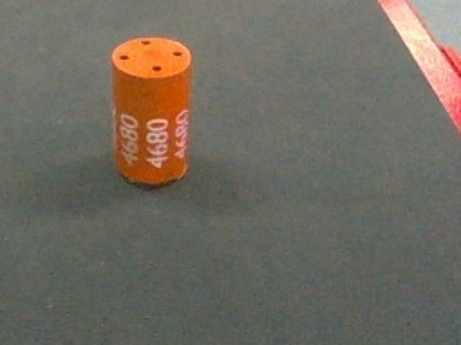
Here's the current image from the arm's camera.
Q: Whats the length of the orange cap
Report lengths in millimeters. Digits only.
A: 87
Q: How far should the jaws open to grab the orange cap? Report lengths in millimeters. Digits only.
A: 42
